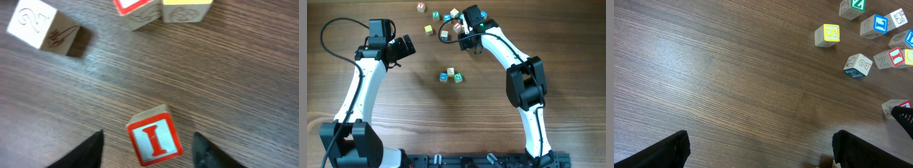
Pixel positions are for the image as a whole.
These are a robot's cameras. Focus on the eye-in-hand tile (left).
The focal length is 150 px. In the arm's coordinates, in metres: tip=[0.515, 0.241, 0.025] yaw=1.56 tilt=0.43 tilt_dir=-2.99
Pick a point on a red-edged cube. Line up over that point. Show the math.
Red-edged cube: at (138, 8)
Where the gripper would land: (147, 139)
Error right in the image ≈ -0.007 m
Error up in the image ≈ 0.082 m
Image right, in the arm's axes = (cos(yaw), sin(yaw)) = (cos(1.56), sin(1.56)) = (0.011, 1.000)
Image up, in the arm's axes = (-sin(yaw), cos(yaw)) = (-1.000, 0.011)
Move = error right · image right + error up · image up = -0.007 · (0.011, 1.000) + 0.082 · (-1.000, 0.011) = (-0.082, -0.006) m
New position = tip + move = (0.515, 0.241) + (-0.082, -0.006) = (0.433, 0.235) m
Length of the move = √((-0.082)² + (-0.006)²) = 0.082 m
Lined up before moving (within 0.02 m)? 0.082 ≥ 0.02, so no
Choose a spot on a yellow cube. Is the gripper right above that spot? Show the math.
Yellow cube: at (186, 8)
Where the gripper would land: (147, 139)
Error right in the image ≈ 0.024 m
Error up in the image ≈ 0.083 m
Image right, in the arm's axes = (cos(yaw), sin(yaw)) = (cos(1.56), sin(1.56)) = (0.011, 1.000)
Image up, in the arm's axes = (-sin(yaw), cos(yaw)) = (-1.000, 0.011)
Move = error right · image right + error up · image up = 0.024 · (0.011, 1.000) + 0.083 · (-1.000, 0.011) = (-0.083, 0.025) m
New position = tip + move = (0.515, 0.241) + (-0.083, 0.025) = (0.432, 0.266) m
Length of the move = √((-0.083)² + 0.025²) = 0.087 m
Lined up (within 0.02 m)? 0.087 ≥ 0.02, so no
